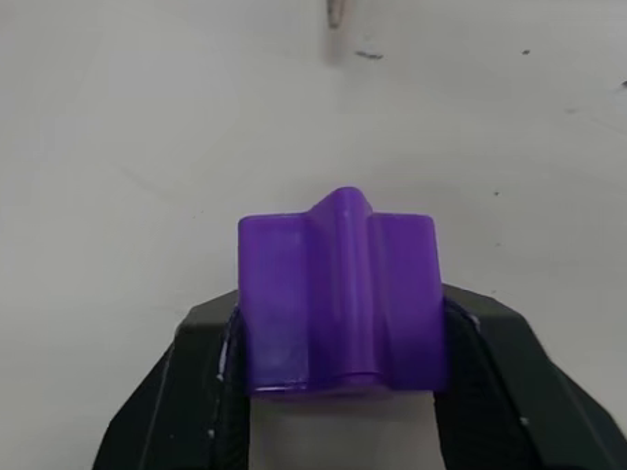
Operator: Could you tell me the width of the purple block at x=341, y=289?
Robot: ~3.1 cm
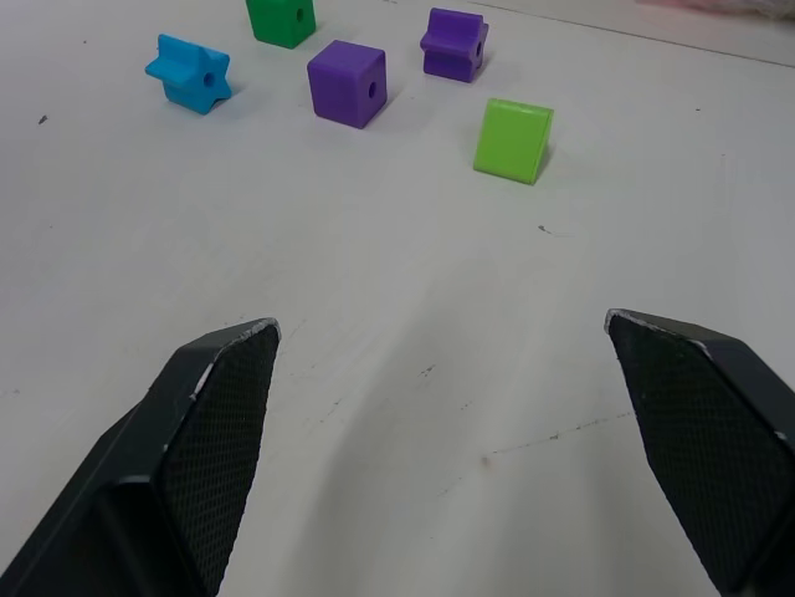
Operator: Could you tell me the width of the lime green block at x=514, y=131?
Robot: ~2.7 cm
